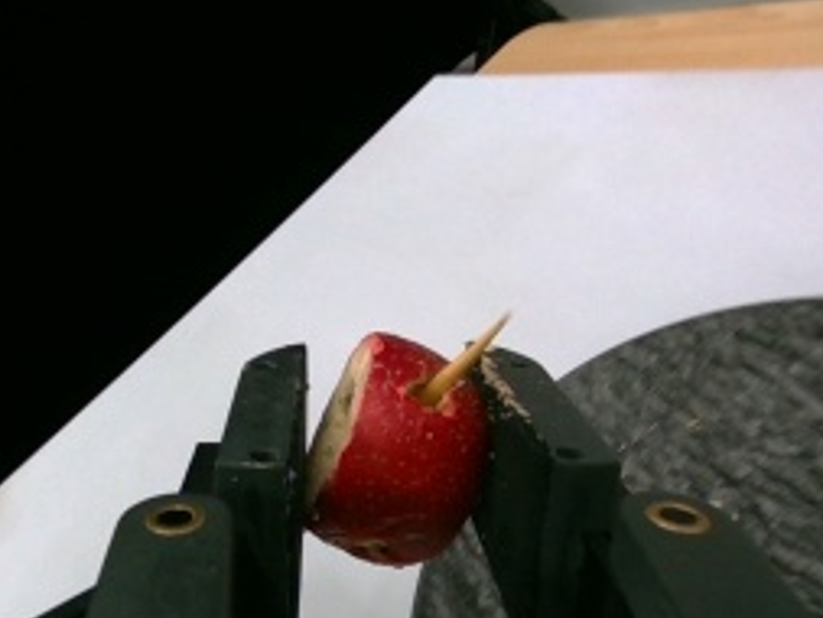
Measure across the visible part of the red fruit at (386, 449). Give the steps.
Actual span ≈ 2.1 cm
Endpoints: (321, 416), (478, 495)
Span in pixels = √((478 − 321)² + (495 − 416)²) = 176 px
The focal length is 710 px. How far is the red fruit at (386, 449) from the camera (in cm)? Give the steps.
Distance = focal length × actual span ÷ span in pixels = 710 × 2.1 ÷ 176 = 8.5 cm
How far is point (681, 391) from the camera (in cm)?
23.3
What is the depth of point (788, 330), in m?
0.223
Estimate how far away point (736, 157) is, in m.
0.317
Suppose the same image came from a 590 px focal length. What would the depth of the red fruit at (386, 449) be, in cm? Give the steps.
Distance = focal length × actual span ÷ span in pixels = 590 × 2.1 ÷ 176 = 7.0 cm
